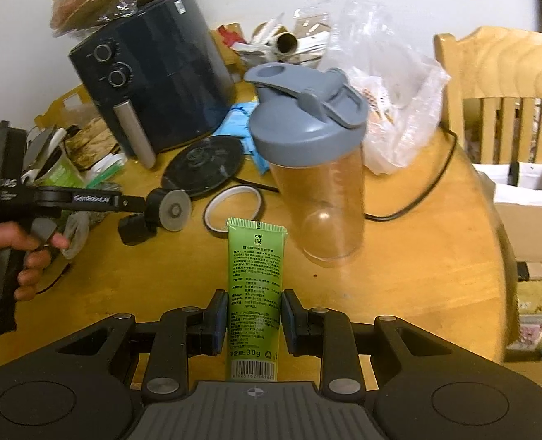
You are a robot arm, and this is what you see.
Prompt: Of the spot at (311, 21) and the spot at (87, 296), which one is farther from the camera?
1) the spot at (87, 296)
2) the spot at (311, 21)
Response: 2

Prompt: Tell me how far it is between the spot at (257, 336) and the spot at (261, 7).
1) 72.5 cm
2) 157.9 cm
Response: 1

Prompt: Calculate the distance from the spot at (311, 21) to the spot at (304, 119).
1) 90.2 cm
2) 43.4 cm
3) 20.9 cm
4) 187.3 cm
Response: 2

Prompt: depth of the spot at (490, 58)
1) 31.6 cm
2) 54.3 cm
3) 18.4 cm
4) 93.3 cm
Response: 1

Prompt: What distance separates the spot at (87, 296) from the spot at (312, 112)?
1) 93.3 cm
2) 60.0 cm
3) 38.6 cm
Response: 3

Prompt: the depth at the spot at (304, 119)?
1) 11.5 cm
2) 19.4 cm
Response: 2

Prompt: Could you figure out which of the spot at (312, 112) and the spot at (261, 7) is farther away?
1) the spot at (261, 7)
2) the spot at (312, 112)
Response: 1

